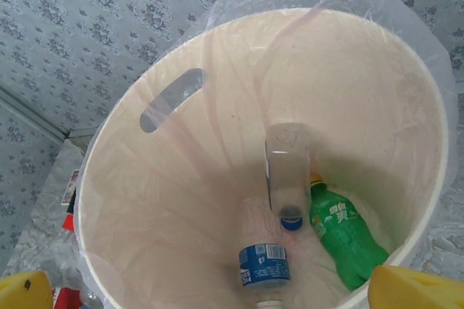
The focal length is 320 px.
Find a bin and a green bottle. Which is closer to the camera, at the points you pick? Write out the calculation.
Bin: pixel (346, 64), depth: about 27.1 cm
Green bottle: pixel (340, 228), depth: about 38.9 cm
Compare the depths: 27.1 < 38.9
Answer: bin
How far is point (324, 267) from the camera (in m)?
0.423
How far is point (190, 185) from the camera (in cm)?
40.1
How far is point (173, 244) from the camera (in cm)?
35.6
